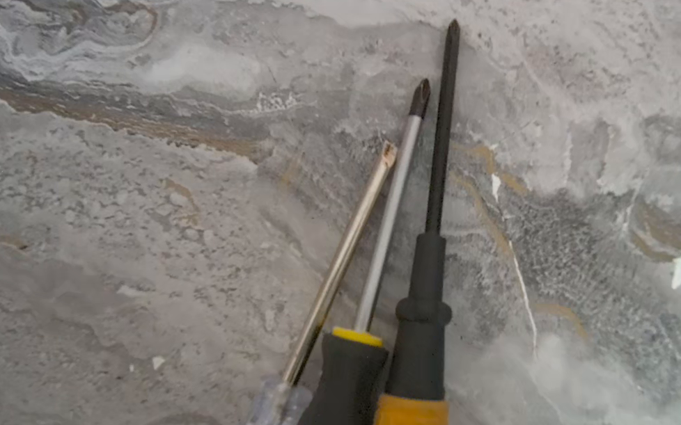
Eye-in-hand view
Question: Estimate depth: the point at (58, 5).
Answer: 18.0 cm.

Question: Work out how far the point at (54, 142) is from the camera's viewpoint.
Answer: 17.0 cm or so.

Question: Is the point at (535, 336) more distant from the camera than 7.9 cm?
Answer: yes

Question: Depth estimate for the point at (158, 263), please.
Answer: It's roughly 15.6 cm from the lens.

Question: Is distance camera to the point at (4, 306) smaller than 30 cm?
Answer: yes

